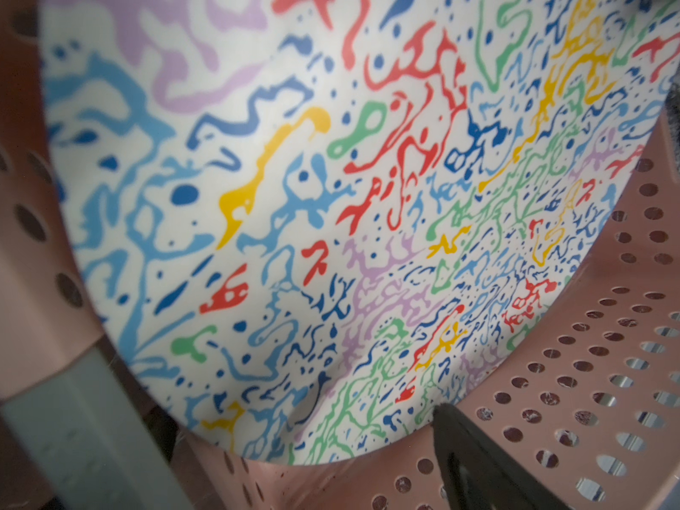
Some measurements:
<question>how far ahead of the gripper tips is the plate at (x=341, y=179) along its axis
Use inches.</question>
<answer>Close to 0.7 inches.</answer>
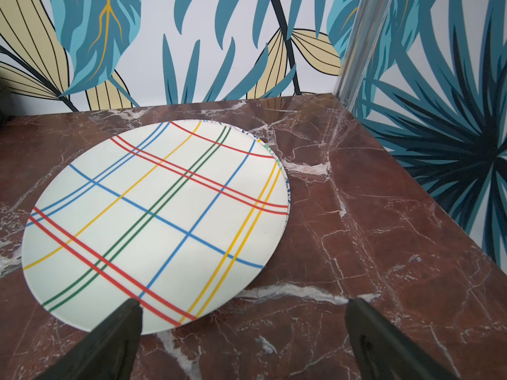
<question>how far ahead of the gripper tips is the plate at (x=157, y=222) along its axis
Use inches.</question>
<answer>Close to 4.5 inches.</answer>
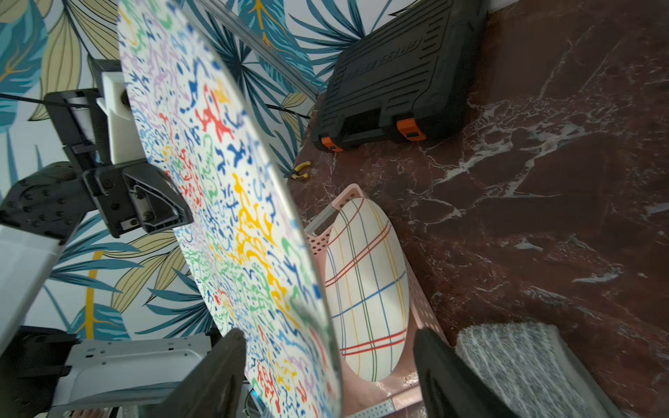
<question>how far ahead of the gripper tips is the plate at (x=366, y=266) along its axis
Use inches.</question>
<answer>Close to 9.0 inches.</answer>
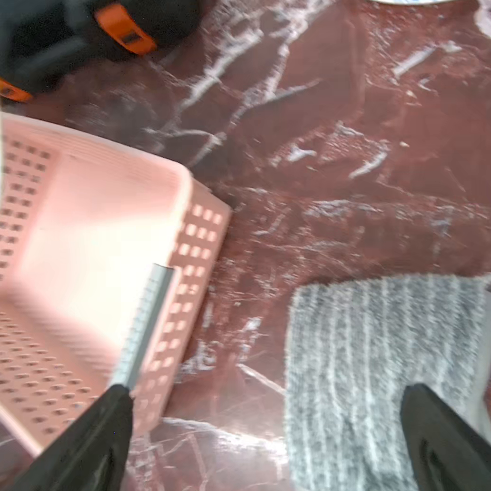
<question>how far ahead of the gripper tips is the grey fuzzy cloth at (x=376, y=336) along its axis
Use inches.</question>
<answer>Close to 3.1 inches.</answer>
